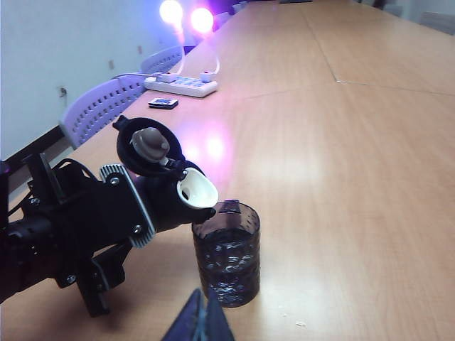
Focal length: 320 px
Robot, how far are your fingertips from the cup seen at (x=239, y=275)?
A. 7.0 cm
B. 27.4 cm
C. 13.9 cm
B. 27.4 cm
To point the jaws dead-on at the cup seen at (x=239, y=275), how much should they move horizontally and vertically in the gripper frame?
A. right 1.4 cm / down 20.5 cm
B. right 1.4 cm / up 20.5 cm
A. right 1.4 cm / down 20.5 cm
